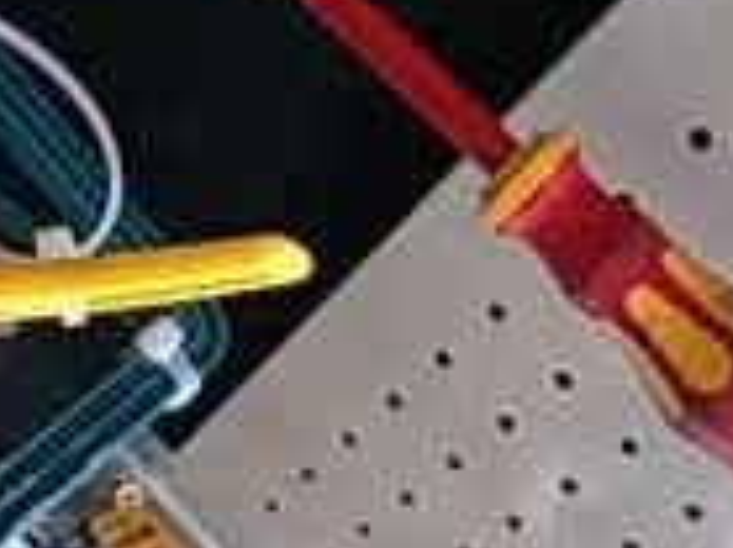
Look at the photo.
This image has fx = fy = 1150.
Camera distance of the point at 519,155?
229 mm.
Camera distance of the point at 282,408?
415 mm.
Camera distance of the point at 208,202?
458 mm.
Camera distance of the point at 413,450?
392 mm.
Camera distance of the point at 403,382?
379 mm.
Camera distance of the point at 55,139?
259 mm.
